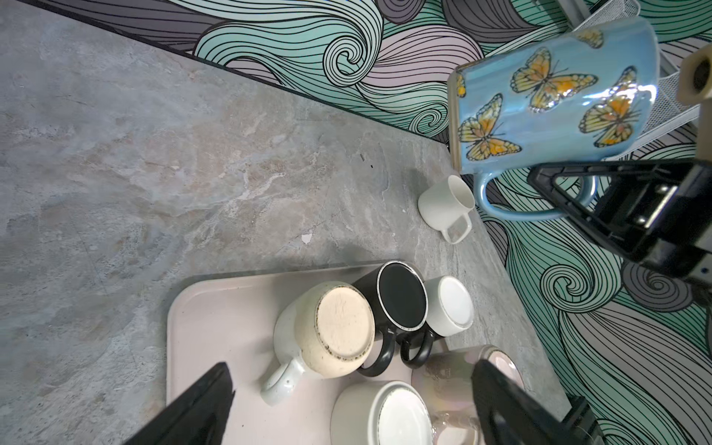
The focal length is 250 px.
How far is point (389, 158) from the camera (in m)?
0.602
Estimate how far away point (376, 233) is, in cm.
46.6
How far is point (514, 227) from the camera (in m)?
0.725
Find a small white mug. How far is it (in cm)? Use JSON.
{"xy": [447, 202], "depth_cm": 51.1}
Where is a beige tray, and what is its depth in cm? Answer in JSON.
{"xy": [215, 308], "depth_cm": 27.5}
